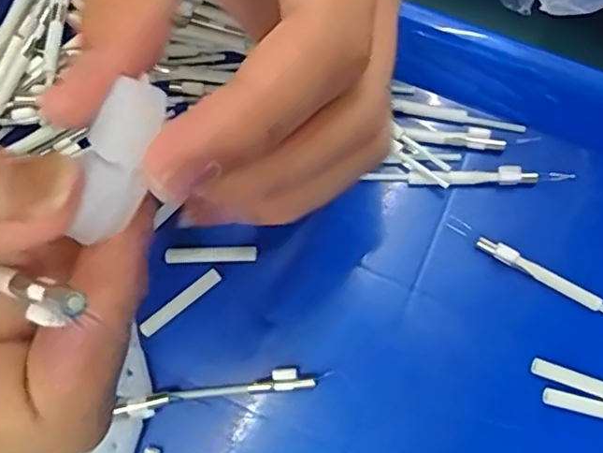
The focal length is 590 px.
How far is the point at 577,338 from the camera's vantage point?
20.3 cm

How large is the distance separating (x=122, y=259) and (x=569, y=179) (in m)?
0.165

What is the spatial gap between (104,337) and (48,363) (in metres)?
0.011

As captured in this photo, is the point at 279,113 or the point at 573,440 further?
the point at 573,440

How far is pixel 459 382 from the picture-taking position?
0.688 ft

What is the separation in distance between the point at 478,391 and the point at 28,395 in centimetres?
14.6

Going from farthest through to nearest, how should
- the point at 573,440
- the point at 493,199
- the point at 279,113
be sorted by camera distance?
the point at 493,199 → the point at 573,440 → the point at 279,113

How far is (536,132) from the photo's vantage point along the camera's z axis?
0.712 ft

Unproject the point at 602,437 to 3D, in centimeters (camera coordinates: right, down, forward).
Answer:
(10.2, 7.1, 19.5)

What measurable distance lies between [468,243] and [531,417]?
0.064 m

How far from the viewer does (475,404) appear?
0.677ft

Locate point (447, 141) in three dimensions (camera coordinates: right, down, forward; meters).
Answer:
(0.056, -0.033, 0.223)

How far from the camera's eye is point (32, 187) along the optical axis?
0.114m

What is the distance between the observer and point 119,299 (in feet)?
0.407

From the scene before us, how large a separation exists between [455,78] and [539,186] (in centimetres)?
5.2

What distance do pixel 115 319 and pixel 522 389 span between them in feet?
0.474

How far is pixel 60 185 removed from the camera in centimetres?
11.2

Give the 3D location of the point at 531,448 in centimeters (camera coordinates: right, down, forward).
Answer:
(7.9, 7.6, 19.9)

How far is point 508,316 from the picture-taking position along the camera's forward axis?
8.21 inches

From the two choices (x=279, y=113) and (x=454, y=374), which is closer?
(x=279, y=113)

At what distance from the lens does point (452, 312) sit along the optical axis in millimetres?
214

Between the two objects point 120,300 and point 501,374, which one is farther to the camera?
point 501,374

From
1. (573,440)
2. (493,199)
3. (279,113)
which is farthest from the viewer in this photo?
(493,199)
